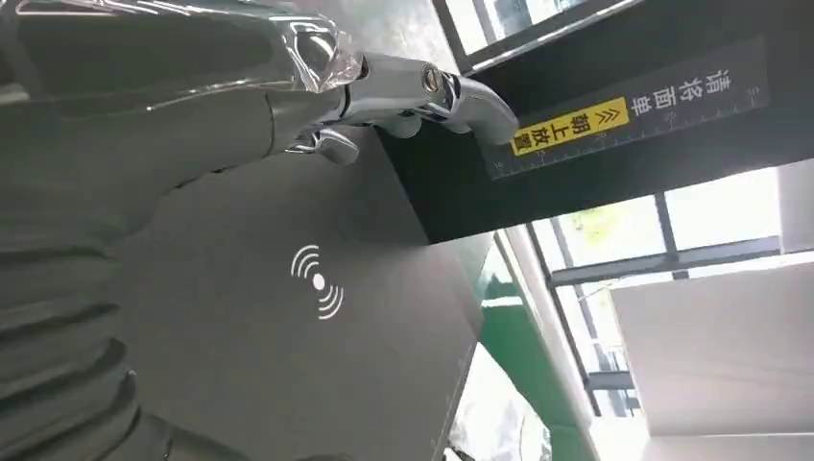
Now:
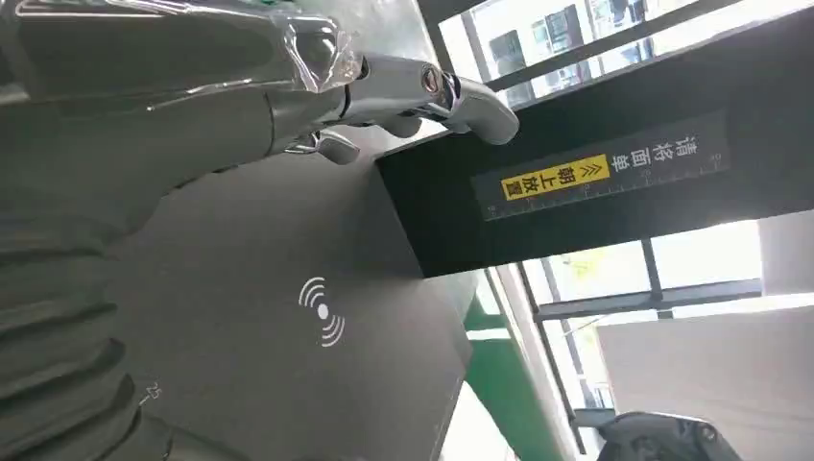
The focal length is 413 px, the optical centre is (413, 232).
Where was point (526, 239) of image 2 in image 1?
[535, 198]
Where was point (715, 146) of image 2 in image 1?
[752, 79]
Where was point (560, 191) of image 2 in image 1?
[573, 142]
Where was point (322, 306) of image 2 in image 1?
[317, 276]
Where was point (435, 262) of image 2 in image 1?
[440, 226]
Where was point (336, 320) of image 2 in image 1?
[334, 290]
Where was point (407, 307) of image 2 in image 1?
[412, 275]
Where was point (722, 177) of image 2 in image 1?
[759, 114]
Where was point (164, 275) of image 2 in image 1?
[130, 246]
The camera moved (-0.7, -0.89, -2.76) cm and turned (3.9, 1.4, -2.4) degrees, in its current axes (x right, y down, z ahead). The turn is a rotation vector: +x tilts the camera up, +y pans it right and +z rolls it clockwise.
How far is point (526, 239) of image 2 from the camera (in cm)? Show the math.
In image 1: (535, 198)
Lens distortion: small
With the camera's turn undone = (535, 198) rotated by (-3.9, -1.4, 2.4) degrees = (524, 231)
Parallax in y = 231 - 239 = -8 px, too small to triangulate
Depth by eye: about 41.3 cm
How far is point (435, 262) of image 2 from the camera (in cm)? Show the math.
In image 1: (440, 226)
Lens distortion: small
With the camera's turn undone = (440, 226) rotated by (-3.9, -1.4, 2.4) degrees = (430, 255)
Parallax in y = 255 - 262 = -7 px, too small to triangulate
Depth by eye: about 46.8 cm
